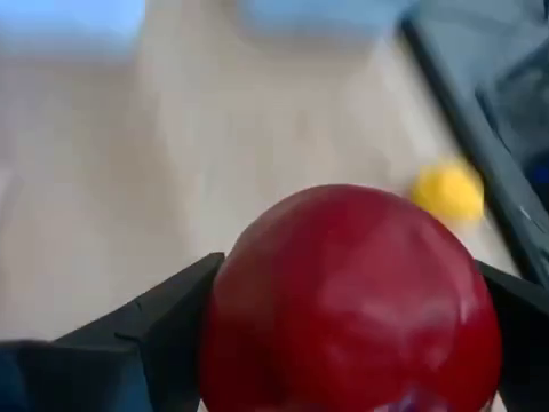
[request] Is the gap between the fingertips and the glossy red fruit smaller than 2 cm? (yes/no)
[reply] no
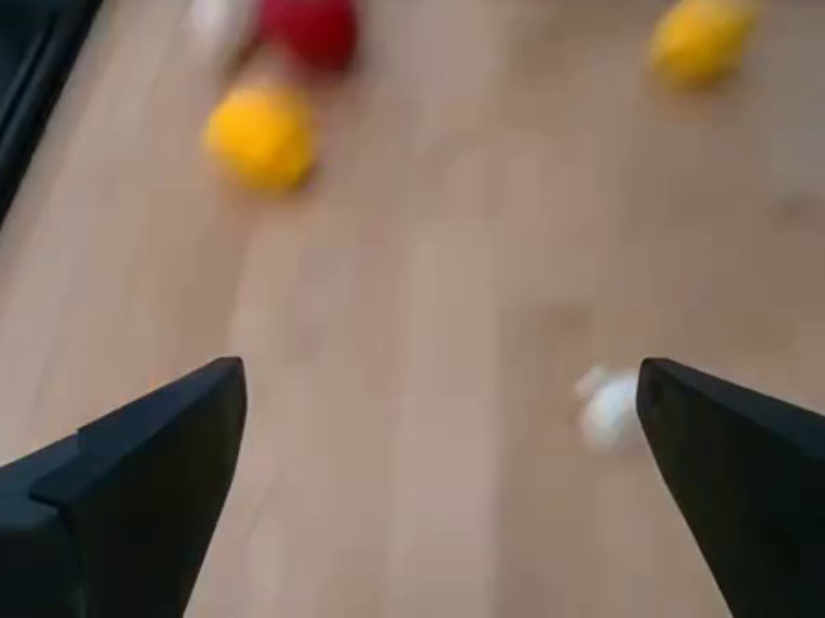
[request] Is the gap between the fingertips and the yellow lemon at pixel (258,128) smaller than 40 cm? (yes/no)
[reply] yes
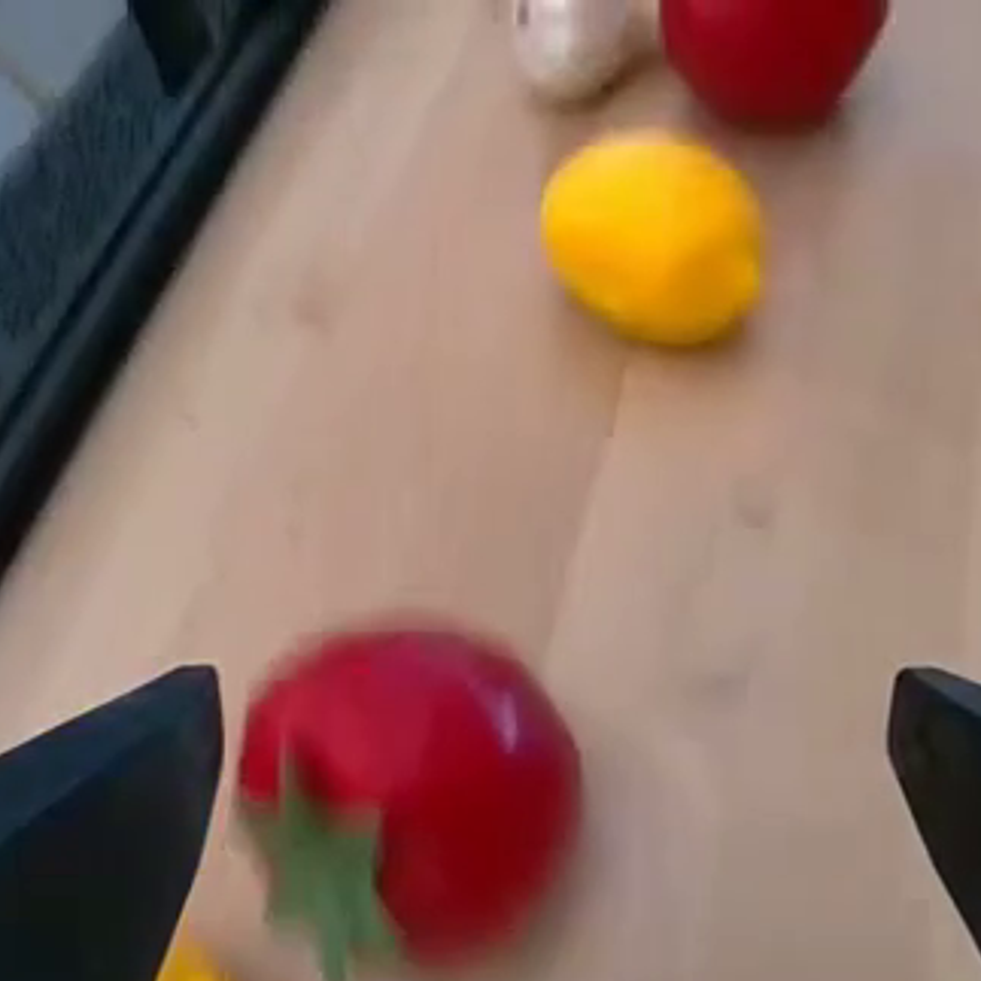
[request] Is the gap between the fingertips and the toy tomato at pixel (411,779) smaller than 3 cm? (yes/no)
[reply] no
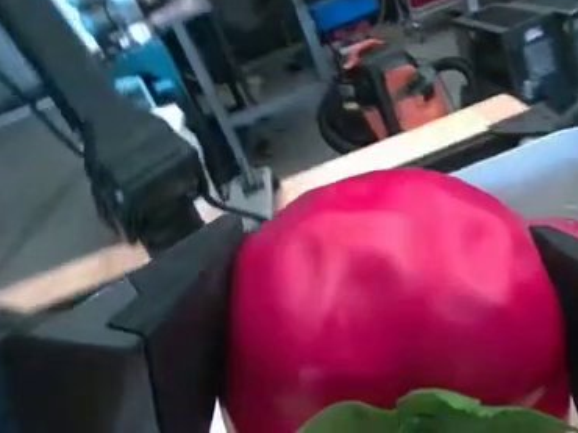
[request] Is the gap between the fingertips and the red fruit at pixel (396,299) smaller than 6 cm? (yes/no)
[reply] yes
